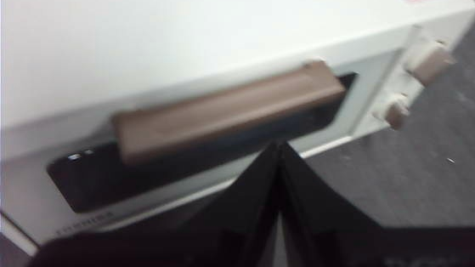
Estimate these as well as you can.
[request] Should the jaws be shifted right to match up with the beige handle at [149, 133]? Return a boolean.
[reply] false
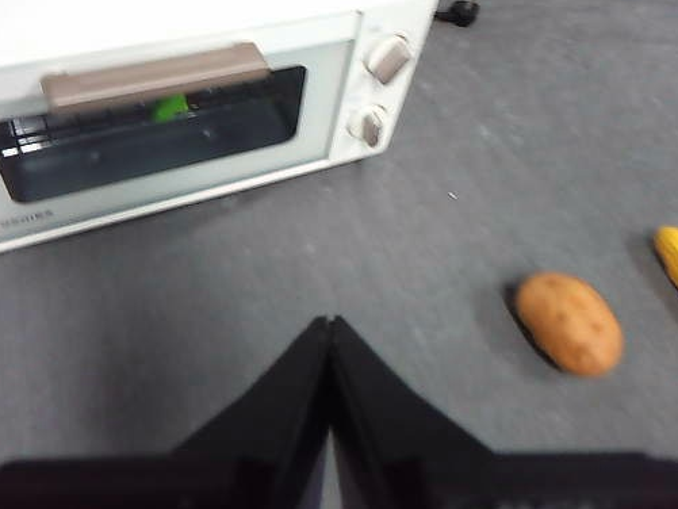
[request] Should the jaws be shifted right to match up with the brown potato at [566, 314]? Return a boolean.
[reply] true
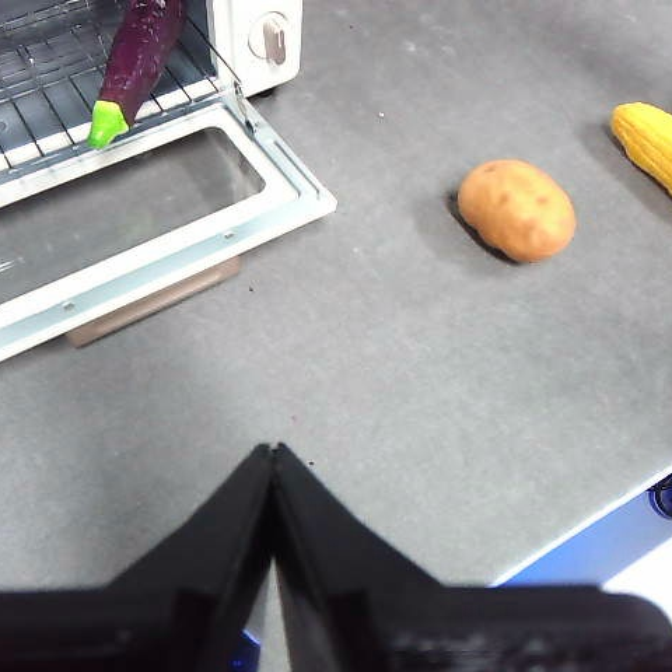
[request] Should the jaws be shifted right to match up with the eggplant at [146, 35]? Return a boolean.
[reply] false
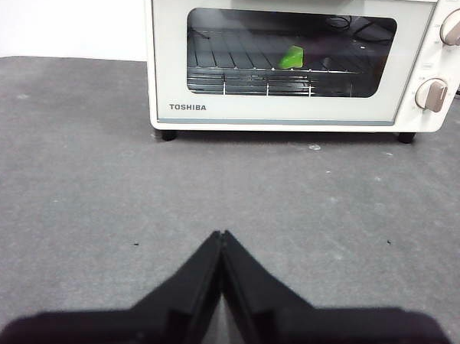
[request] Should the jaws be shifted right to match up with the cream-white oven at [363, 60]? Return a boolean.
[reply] true
